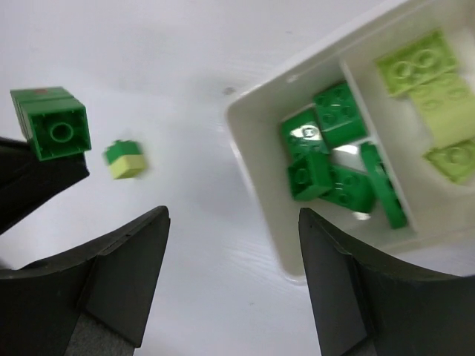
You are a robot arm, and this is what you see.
Q1. The white tray located at (439, 207) stays where it is. Does the small dark green lego located at (342, 126) need to move up or down in the image to get there?
A1. down

Q2. Is the white tray located at (439, 207) sitting left or right of the small dark green lego located at (342, 126) in the photo?
A2. right

Q3. The gripper won't move. Which way, right or left in this image, does the long dark green lego located at (352, 192) have to travel to get in line with it?
A3. left

Q4. Assuming the small dark green lego located at (342, 126) stays put, should the long dark green lego located at (352, 192) be carried down or up in the picture to reach it?
A4. up

